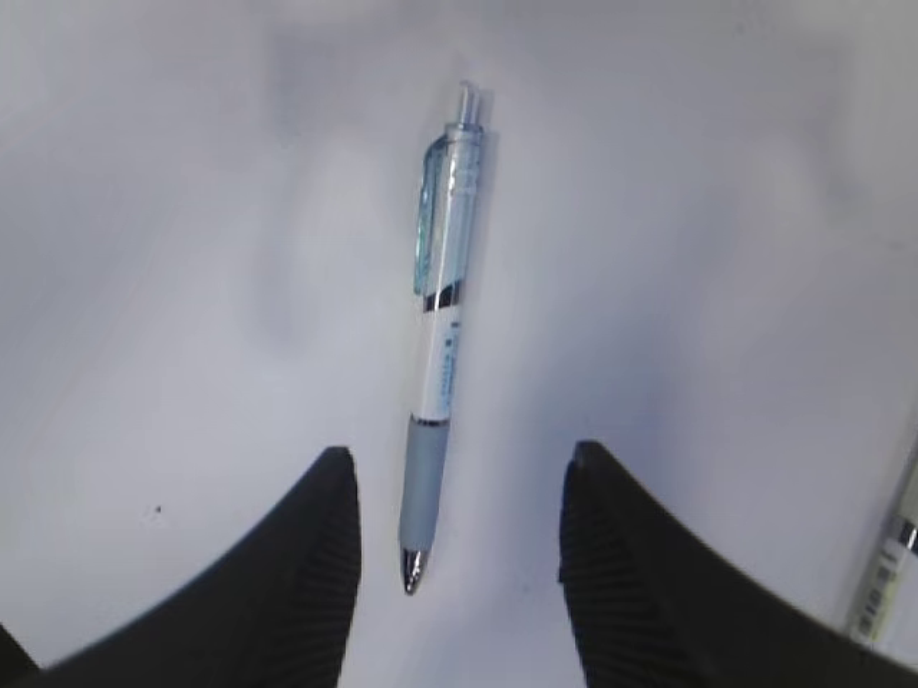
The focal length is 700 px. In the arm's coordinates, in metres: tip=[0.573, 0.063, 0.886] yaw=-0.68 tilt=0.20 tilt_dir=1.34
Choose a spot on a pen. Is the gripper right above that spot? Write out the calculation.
Pen: at (453, 156)
Spot straight below the gripper: (476, 326)
Offset right in the picture ≈ -0.007 m
Offset up in the picture ≈ 0.050 m
Picture right, in the arm's axes = (cos(yaw), sin(yaw)) = (cos(-0.68), sin(-0.68)) = (0.778, -0.629)
Picture up, in the arm's axes = (-sin(yaw), cos(yaw)) = (0.629, 0.778)
Move = offset right × picture right + offset up × picture up = -0.007 × (0.778, -0.629) + 0.050 × (0.629, 0.778) = (0.026, 0.043) m
Goal = tip + move = (0.573, 0.063) + (0.026, 0.043) = (0.599, 0.106) m
Length of the move = √(0.026² + 0.043²) = 0.050 m
Lined up (within 0.02 m)? 0.050 ≥ 0.02, so no
